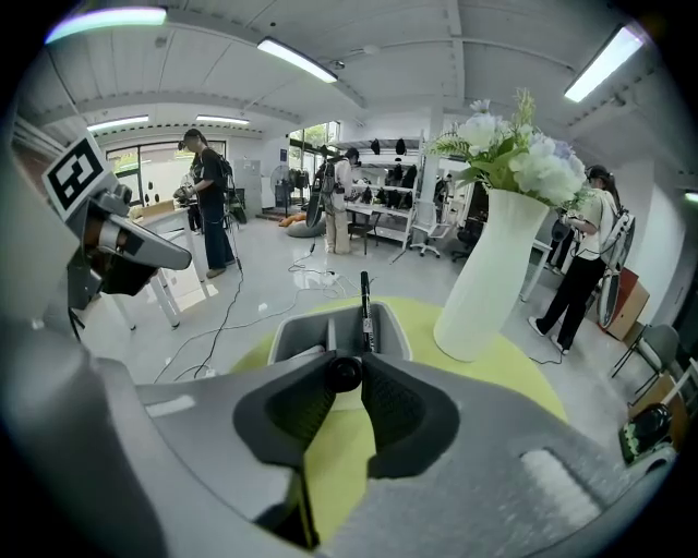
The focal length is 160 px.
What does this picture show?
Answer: A wide-angle view from a gripper facing a yellow-green table with a gray container, a black pen and a white vase of flowers, in a bright room where several people are standing.
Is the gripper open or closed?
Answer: The gripper is open, with a gap between its two jaws.
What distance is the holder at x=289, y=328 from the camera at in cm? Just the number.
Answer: 18
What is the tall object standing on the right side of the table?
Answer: It is a white vase holding pale flowers and green leaves.
